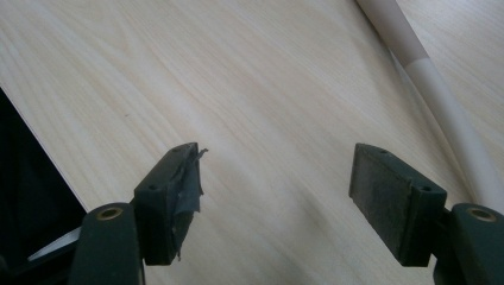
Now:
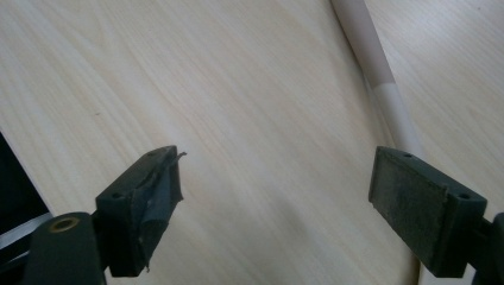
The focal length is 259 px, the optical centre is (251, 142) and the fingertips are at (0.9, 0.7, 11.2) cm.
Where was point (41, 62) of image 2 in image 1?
[69, 70]
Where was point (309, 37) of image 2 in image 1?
[330, 24]
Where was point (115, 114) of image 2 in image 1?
[144, 114]
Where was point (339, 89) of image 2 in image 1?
[368, 72]
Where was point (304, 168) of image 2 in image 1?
[341, 154]
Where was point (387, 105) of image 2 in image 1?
[422, 83]
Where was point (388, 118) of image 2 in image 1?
[425, 96]
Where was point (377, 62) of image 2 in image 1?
[406, 40]
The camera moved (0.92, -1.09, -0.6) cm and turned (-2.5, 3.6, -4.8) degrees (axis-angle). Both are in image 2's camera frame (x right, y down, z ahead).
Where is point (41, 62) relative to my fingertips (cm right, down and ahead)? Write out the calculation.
In image 1: (69, 70)
Lens distortion: small
With the camera's turn undone = (69, 70) rotated by (2.5, -3.6, 4.8) degrees = (48, 37)
Shift in y = 37 − 62 = -25 px
Pixels from centre = 37 − 142 = -105 px
Depth = (focal length × move down − pixels from centre × move ahead) / shift = (259 × (-1.09) − (-105) × (-0.6)) / (-25) = (-282.31 − 63) / (-25) = -345.31 / (-25) = 13.8 cm
Right of the camera = (x − centre x) × depth / focal length = (41 − 251) × 13.8 / 259 = -11.2 cm
Down from the camera = (y − centre y) × depth / focal length = (62 − 142) × 13.8 / 259 = -4.3 cm
Offset = (right, down, depth) − fingertips = (-11.2, -4.3, 13.8) − (0.9, 0.7, 11.2) = (-12.1, -5.0, 2.6) cm
Would the fingertips close on that exact spot? no
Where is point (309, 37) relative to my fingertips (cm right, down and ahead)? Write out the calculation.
In image 1: (330, 24)
Lens distortion: small
With the camera's turn undone = (330, 24) rotated by (2.5, -3.6, 4.8) degrees = (324, 19)
Shift in y = 19 − 37 = -18 px
Pixels from centre = 19 − 142 = -123 px
Depth = (focal length × move down − pixels from centre × move ahead) / shift = (259 × (-1.09) − (-123) × (-0.6)) / (-18) = (-282.31 − 73.8) / (-18) = -356.11 / (-18) = 19.8 cm
Right of the camera = (x − centre x) × depth / focal length = (309 − 251) × 19.8 / 259 = 4.4 cm
Down from the camera = (y − centre y) × depth / focal length = (37 − 142) × 19.8 / 259 = -8.0 cm
Offset = (right, down, depth) − fingertips = (4.4, -8.0, 19.8) − (0.9, 0.7, 11.2) = (3.5, -8.7, 8.6) cm
Would the fingertips close on that exact spot? no
